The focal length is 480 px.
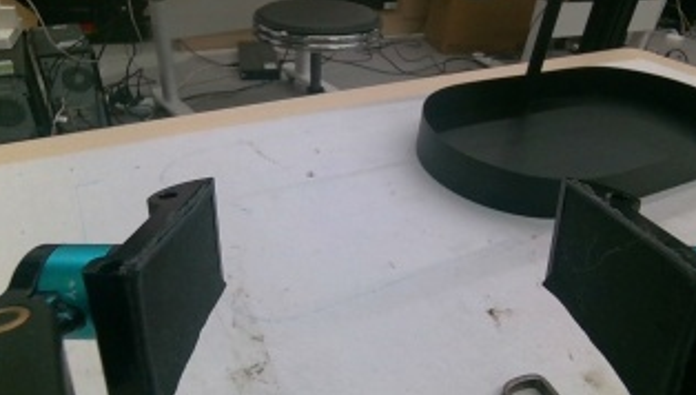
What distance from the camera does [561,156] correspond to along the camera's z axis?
38.2 cm

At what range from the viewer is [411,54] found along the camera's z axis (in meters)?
2.634

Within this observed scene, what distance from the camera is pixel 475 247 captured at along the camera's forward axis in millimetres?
282

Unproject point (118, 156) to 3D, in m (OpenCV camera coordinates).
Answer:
(-0.164, -0.029, 0.342)

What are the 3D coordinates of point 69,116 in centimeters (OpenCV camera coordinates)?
(-85.1, -24.7, 145.9)

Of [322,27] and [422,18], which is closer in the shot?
[322,27]

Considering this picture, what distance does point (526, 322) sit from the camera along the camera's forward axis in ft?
0.773

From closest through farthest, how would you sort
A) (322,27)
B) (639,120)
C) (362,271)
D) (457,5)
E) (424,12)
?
(362,271) < (639,120) < (322,27) < (457,5) < (424,12)

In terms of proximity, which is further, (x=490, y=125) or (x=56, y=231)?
(x=490, y=125)

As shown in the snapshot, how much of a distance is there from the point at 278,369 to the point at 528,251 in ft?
0.528

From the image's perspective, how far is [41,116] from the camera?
1317 mm

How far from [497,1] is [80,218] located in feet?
8.768

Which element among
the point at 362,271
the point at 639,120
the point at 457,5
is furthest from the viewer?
the point at 457,5

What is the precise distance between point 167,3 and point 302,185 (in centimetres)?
155.6

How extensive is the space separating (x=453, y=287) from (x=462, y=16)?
2.593 m

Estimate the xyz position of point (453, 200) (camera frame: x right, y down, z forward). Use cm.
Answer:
(7.0, 0.2, 32.2)

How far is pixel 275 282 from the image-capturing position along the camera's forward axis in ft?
0.814

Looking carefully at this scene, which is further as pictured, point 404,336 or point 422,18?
point 422,18

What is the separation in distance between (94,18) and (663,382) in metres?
2.711

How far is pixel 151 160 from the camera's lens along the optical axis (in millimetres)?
340

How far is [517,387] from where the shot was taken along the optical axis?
0.202 metres

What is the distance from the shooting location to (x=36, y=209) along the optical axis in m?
0.286

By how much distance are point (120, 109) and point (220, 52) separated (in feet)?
2.596
